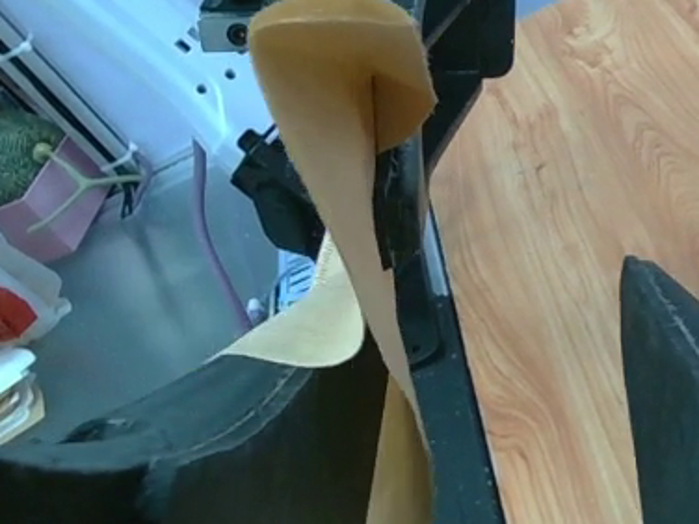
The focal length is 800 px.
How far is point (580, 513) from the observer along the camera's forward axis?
1.292 ft

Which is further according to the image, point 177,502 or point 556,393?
point 556,393

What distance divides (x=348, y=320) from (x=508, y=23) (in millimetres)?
111

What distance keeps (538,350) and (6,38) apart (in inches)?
23.05

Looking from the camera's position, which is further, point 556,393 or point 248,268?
point 248,268

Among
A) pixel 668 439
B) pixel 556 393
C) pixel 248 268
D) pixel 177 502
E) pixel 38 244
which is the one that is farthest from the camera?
pixel 38 244

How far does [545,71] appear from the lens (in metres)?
0.65

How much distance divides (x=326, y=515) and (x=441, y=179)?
0.54m

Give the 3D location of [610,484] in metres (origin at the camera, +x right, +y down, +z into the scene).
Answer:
(0.132, 0.112, 0.395)

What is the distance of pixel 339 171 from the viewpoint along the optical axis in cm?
11.1

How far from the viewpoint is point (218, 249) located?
71.9cm

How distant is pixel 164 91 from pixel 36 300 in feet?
1.10

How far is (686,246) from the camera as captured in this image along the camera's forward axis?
0.46m

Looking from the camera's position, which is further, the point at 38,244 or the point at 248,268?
the point at 38,244

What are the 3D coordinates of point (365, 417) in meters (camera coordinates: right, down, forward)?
(0.003, 0.023, 0.122)

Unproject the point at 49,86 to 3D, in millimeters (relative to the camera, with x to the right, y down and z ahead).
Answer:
(-280, -170, 818)

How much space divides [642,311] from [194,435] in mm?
70

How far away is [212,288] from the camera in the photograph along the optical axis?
2.244 feet

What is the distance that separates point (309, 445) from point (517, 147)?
537 millimetres

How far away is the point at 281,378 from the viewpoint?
0.310 feet

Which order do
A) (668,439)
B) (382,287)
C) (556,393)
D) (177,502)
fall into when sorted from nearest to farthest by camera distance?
(177,502) → (668,439) → (382,287) → (556,393)

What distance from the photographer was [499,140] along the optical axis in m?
0.62

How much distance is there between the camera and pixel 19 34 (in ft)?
2.56
